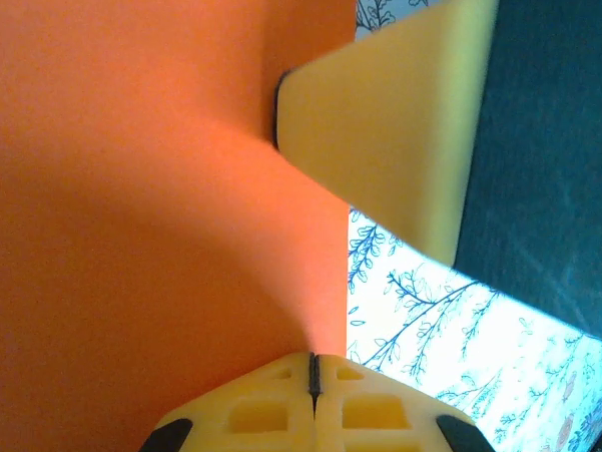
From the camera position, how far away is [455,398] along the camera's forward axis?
0.483 feet

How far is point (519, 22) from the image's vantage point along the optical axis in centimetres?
4.3

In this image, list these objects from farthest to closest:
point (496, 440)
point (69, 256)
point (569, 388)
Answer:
point (569, 388) → point (496, 440) → point (69, 256)

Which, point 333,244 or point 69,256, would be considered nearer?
point 69,256

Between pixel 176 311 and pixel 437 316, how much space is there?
9.0 centimetres

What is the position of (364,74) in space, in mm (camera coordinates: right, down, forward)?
(9, -22, 56)

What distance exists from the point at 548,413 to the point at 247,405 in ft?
0.764

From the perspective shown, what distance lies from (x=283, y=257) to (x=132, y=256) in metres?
0.030

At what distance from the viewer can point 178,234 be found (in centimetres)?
6.9

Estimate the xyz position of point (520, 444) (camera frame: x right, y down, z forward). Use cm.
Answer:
(11.8, 11.7, 20.4)

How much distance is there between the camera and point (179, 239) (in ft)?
0.226

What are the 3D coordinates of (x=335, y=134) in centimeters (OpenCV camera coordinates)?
(0.5, -1.5, 6.3)

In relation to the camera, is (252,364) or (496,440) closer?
(252,364)

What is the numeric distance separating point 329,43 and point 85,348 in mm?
73

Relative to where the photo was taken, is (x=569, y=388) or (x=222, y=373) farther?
(x=569, y=388)

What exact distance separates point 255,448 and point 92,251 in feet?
0.128

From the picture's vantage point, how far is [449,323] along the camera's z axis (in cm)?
13.4

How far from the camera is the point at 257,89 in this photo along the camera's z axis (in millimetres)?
73

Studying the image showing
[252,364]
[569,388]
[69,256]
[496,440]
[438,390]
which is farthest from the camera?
[569,388]

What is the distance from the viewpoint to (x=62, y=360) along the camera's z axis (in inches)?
2.41

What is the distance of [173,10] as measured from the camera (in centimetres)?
6.2

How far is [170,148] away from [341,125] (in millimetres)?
28

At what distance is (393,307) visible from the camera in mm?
112
